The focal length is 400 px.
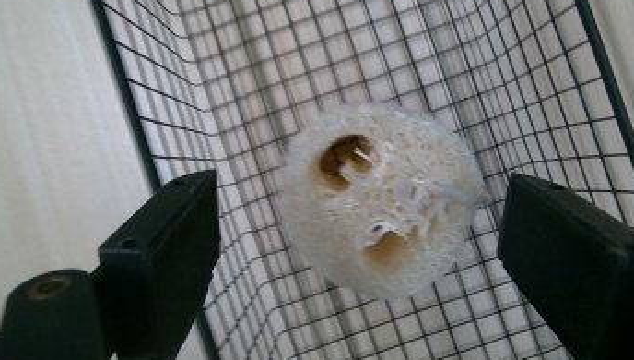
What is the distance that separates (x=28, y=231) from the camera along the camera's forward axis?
0.696 ft

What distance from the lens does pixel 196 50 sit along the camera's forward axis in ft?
0.672

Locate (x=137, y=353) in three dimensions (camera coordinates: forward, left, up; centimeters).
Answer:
(7.0, 3.1, -3.0)

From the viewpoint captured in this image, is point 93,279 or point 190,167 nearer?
point 93,279

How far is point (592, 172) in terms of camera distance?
7.70 inches

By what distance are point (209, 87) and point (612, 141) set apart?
0.203 meters

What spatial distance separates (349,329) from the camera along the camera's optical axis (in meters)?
0.205

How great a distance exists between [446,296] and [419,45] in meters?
0.127

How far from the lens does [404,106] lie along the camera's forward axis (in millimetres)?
199

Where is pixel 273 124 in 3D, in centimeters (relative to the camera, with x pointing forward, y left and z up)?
(20.4, 2.2, 2.8)

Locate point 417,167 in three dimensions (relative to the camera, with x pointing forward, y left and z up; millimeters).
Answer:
(116, -29, 4)

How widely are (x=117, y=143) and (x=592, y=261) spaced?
20.9 centimetres

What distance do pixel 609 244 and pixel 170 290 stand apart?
0.248 feet

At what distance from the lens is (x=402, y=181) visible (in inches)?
4.67

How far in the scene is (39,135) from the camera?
210mm

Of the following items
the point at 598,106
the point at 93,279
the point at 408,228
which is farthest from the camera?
the point at 598,106

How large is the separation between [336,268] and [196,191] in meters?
0.059

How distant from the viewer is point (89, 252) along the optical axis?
211 mm

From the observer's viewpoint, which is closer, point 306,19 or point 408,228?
point 408,228

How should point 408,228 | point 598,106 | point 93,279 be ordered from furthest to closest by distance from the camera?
point 598,106 > point 408,228 > point 93,279

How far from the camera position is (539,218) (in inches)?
3.33

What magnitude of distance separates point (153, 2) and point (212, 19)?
0.033 metres
